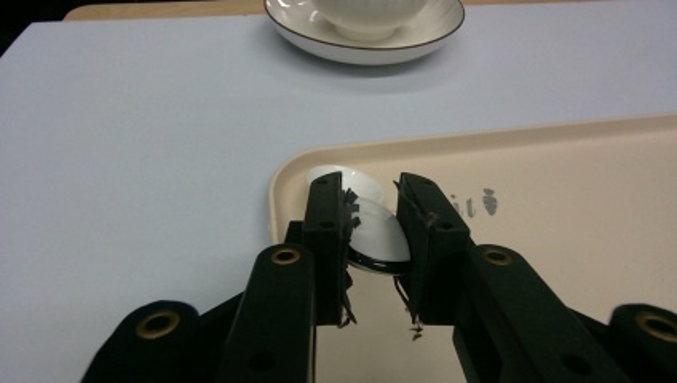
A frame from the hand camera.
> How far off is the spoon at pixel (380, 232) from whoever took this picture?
around 98 millimeters
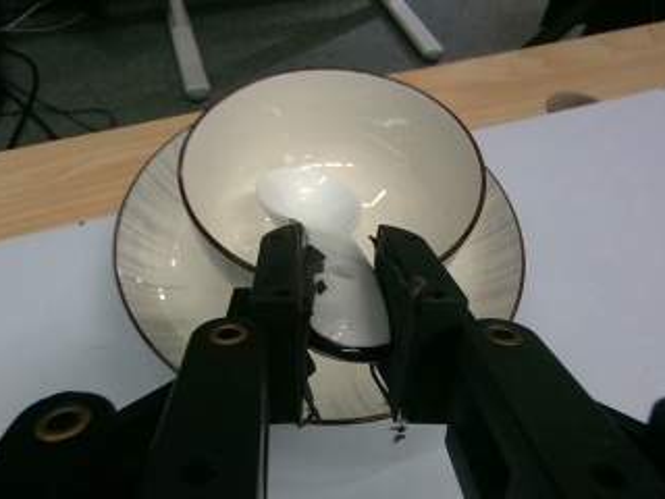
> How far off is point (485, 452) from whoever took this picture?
around 68 millimeters
